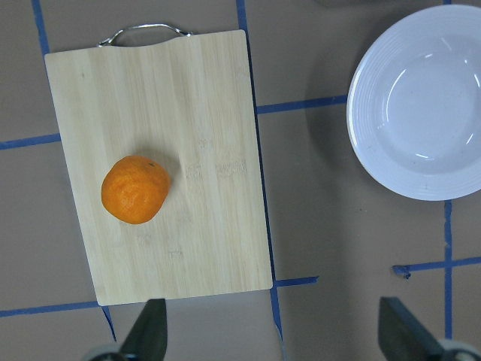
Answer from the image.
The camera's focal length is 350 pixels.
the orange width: 6.7 cm.
